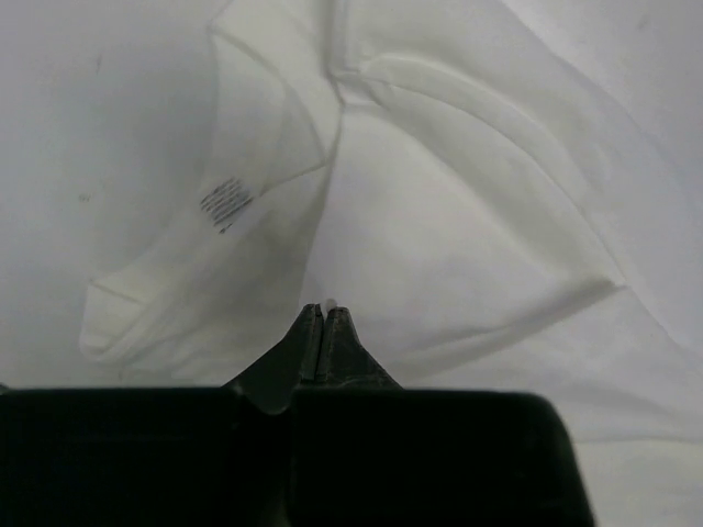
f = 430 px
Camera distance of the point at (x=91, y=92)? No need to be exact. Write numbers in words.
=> nineteen centimetres
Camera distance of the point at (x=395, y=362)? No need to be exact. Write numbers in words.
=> twenty-four centimetres
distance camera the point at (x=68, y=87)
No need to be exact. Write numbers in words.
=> nineteen centimetres
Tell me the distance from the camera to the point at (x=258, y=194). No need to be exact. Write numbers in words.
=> twenty-one centimetres
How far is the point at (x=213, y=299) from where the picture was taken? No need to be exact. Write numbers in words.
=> twenty-three centimetres
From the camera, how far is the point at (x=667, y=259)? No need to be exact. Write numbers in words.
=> twenty-two centimetres
